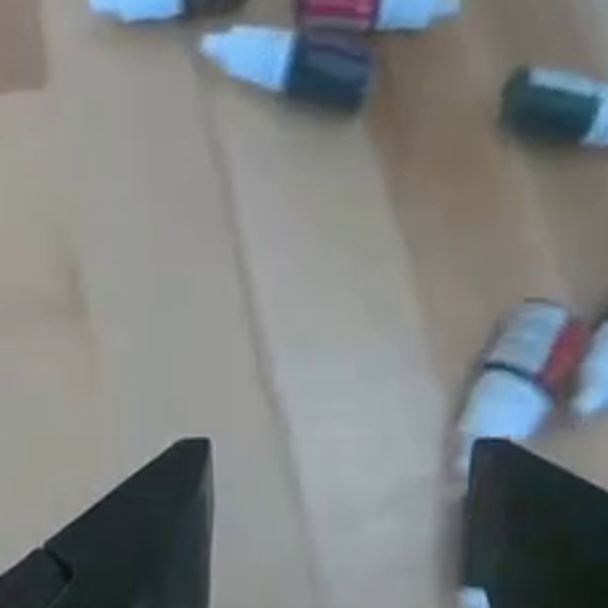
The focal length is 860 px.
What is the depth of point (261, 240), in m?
0.23
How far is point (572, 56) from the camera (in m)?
0.27
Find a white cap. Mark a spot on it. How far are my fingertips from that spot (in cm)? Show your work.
Where the fingertips would meet: pixel (344, 469), depth ≈ 10.9 cm
White cap: pixel (248, 51), depth ≈ 23.8 cm
Forward = object depth - fingertip depth = 23.8 - 10.9 = 12.9 cm
Right of the fingertips ≈ -1.4 cm
Down from the fingertips ≈ -9.4 cm
Distance = √(forward² + right² + down²) = √(12.9² + (-1.4)² + (-9.4)²) = 16.0 cm
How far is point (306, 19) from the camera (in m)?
0.25
